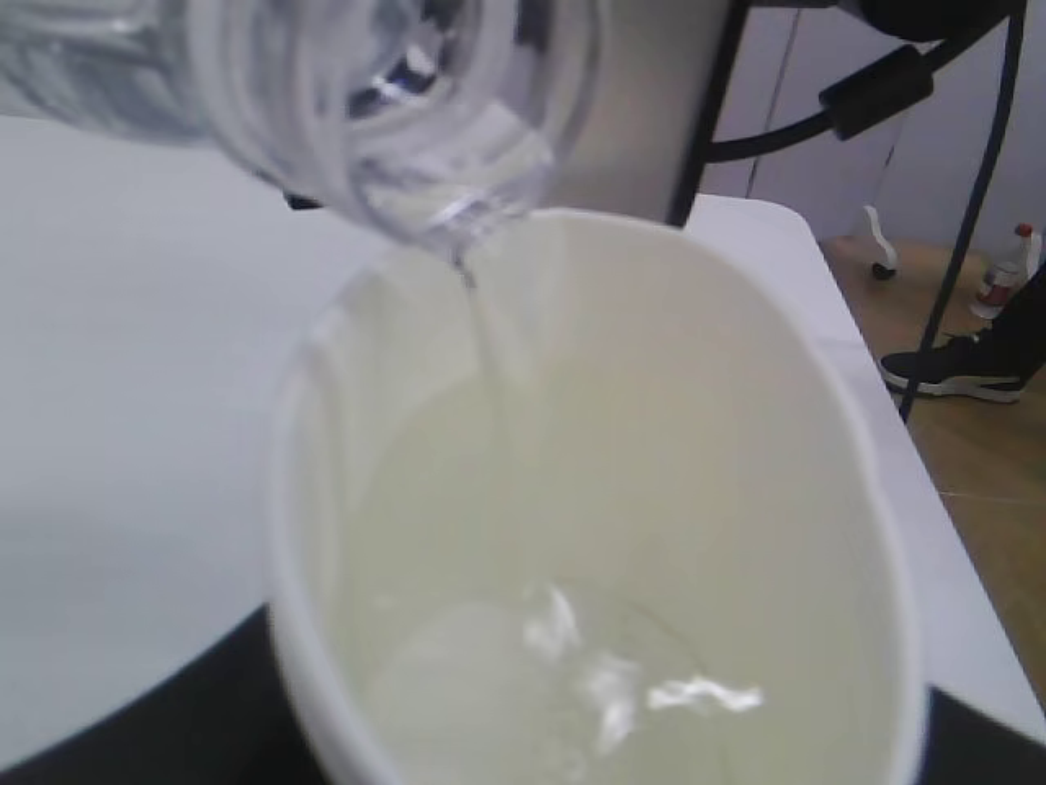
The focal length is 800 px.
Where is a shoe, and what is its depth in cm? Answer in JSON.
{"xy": [965, 367], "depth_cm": 184.5}
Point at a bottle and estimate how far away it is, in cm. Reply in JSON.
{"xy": [1010, 270], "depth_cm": 214.2}
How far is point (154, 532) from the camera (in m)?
0.274
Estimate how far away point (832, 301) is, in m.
0.445
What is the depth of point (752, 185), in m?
2.168
